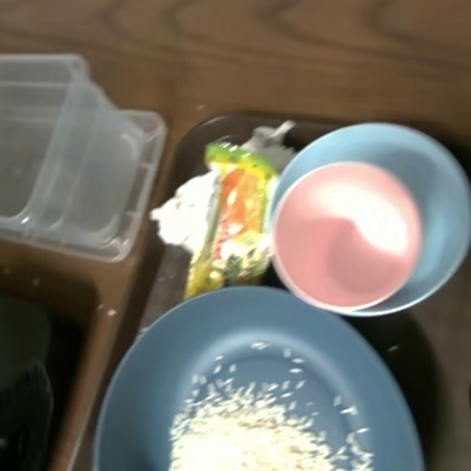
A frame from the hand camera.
What side-to-side motion aligns the claw with the pale pink cup?
A) right 49 millimetres
B) left 49 millimetres
A
What's the range from the camera to the pale pink cup?
A) 231 millimetres
B) 423 millimetres
A
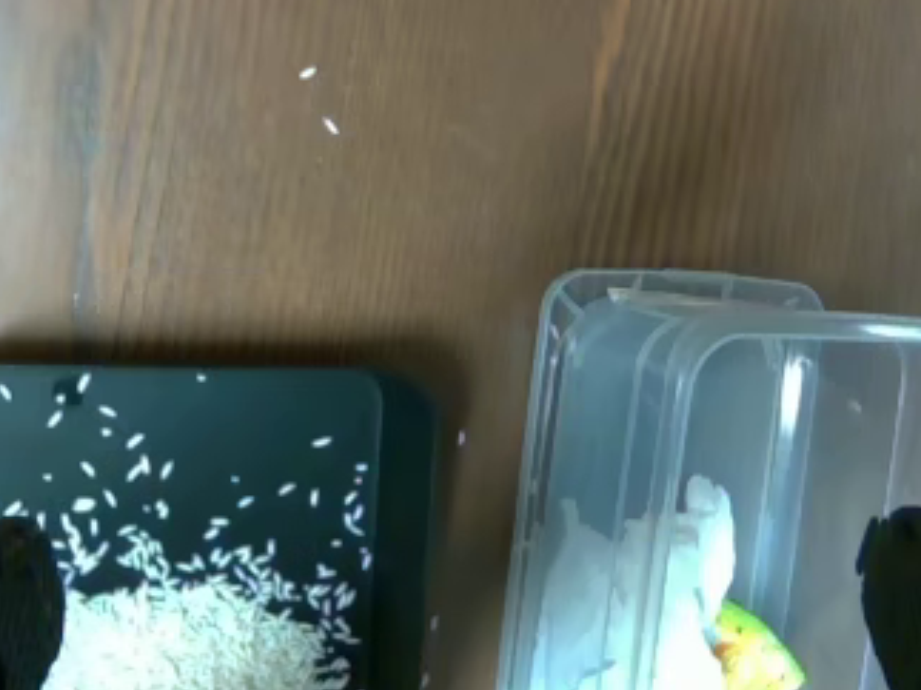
What side-to-side motion aligns the claw with the black tray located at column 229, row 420?
A) left 84 millimetres
B) right 84 millimetres
A
What's the range from the camera to the black tray?
A) 149 millimetres
B) 348 millimetres
C) 227 millimetres
D) 532 millimetres
B
